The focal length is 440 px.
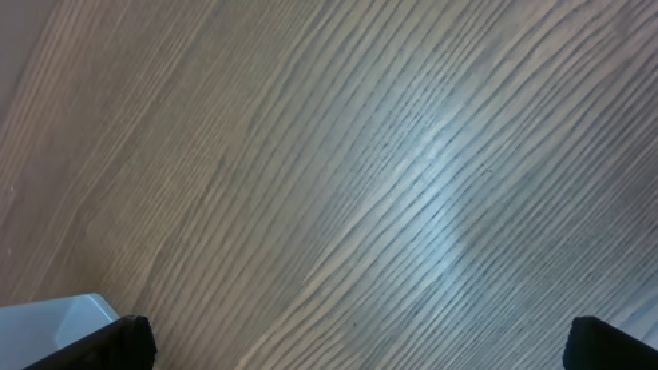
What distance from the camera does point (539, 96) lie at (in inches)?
10.41

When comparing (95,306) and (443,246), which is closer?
(443,246)

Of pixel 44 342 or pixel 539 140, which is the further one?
pixel 44 342

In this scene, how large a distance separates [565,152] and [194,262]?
11.75 inches

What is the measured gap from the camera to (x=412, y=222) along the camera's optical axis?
0.981 ft

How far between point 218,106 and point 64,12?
21.2cm

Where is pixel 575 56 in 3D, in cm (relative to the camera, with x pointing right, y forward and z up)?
(15.1, 25.5, 7.9)

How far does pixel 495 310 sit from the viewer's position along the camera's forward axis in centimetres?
27.8

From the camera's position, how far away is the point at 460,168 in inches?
11.22

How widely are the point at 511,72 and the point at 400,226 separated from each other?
4.93 inches

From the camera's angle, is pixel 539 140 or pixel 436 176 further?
pixel 436 176

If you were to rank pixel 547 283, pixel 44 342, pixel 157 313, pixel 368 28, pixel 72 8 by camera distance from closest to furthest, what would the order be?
pixel 547 283 < pixel 368 28 < pixel 44 342 < pixel 157 313 < pixel 72 8

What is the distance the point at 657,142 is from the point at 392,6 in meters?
0.188

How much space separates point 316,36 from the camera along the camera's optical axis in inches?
12.85

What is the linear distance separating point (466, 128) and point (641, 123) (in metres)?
0.101

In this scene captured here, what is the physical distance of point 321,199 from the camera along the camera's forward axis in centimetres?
32.7

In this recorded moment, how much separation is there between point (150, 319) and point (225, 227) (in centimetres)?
12.0

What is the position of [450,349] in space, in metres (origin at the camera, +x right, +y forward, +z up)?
(0.082, 0.290, -0.112)

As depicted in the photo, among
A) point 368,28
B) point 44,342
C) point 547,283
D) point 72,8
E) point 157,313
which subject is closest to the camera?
point 547,283

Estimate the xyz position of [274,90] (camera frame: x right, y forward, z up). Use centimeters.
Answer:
(-4.2, 34.2, 7.4)

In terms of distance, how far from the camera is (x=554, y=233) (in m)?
0.262

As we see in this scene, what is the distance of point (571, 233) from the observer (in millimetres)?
258

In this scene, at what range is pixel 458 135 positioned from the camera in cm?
28.5
